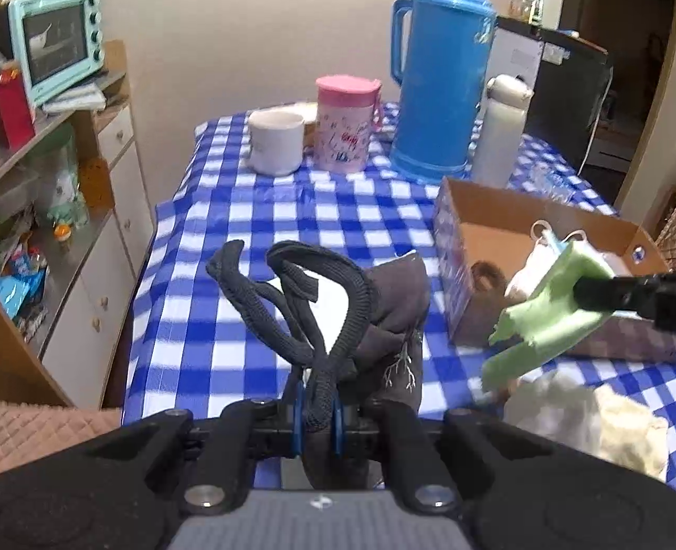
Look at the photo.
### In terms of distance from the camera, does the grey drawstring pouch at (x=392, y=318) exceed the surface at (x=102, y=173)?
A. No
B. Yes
A.

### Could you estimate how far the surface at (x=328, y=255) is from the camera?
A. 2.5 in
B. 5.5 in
B.

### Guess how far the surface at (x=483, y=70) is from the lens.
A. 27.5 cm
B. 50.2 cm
B.

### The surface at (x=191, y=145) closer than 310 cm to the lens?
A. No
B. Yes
B.

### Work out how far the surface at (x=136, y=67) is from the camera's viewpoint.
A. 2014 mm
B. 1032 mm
B.

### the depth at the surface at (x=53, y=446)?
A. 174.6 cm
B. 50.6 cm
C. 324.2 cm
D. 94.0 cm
B.

